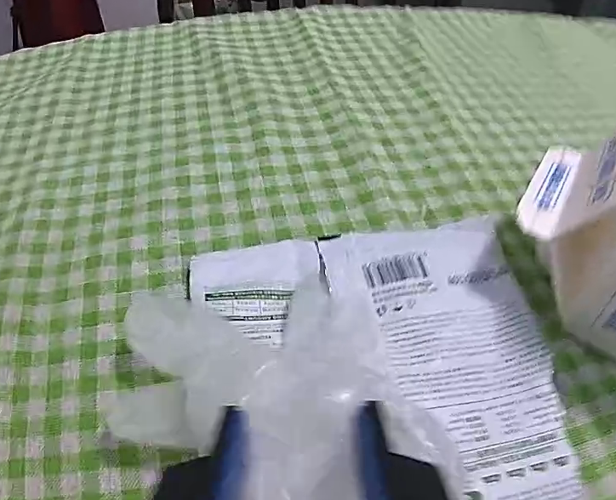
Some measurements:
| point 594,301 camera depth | 17.0cm. |
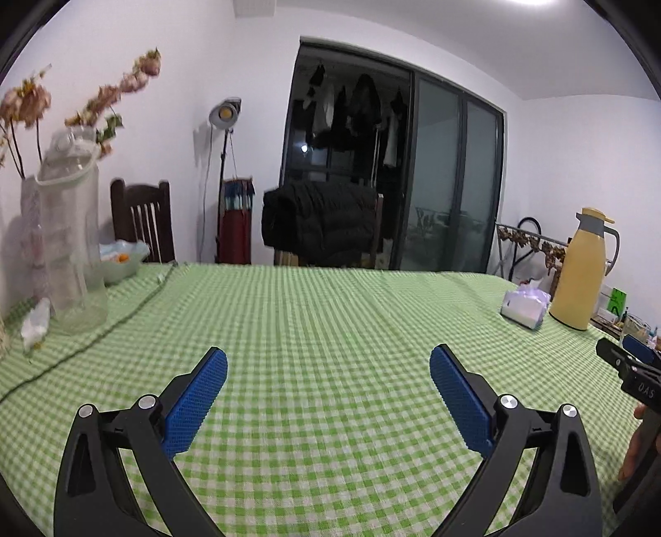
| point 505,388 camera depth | 24.2cm. |
